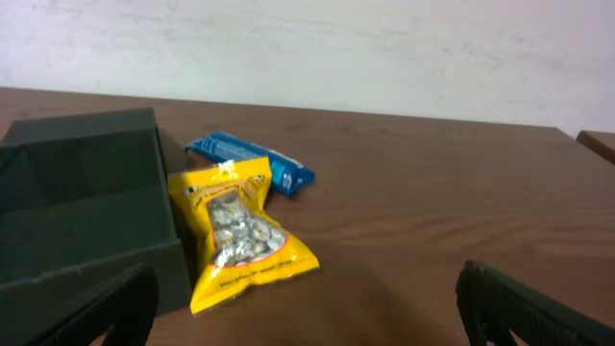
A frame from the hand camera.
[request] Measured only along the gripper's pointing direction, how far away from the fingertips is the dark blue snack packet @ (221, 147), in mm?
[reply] 309 mm or so.
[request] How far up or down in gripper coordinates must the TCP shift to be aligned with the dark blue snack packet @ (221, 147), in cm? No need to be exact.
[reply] Shift 7 cm down.
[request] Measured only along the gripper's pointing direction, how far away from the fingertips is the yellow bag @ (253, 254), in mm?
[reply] 143 mm or so.
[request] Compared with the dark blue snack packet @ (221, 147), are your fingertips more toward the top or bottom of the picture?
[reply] The fingertips are closer to the bottom edge than the dark blue snack packet @ (221, 147).
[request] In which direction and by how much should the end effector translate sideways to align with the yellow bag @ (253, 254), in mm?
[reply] 45 mm left or so.
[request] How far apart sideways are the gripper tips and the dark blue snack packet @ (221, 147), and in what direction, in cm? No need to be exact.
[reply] Around 11 cm left.
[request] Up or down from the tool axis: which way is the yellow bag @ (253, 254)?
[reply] Shift down.
